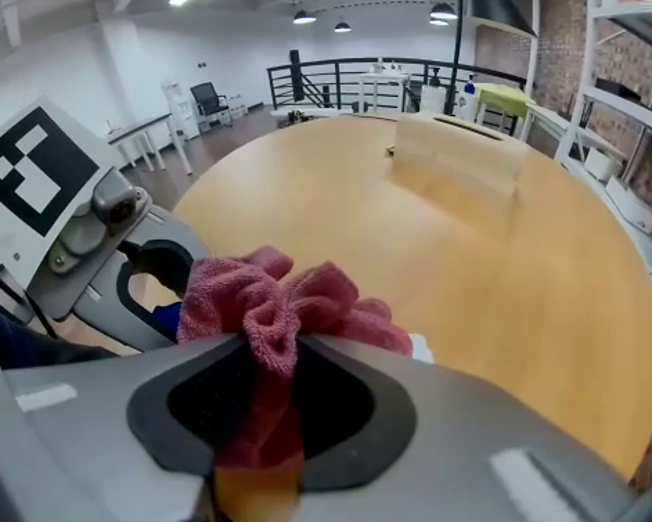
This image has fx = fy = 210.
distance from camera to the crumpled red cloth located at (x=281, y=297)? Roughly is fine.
104 mm.
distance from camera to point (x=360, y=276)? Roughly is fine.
221 mm.
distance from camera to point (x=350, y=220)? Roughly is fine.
277 mm.
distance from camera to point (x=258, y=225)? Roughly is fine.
276 mm.
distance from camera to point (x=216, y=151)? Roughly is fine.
2271 mm.
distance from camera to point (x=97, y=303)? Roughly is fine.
75 mm.
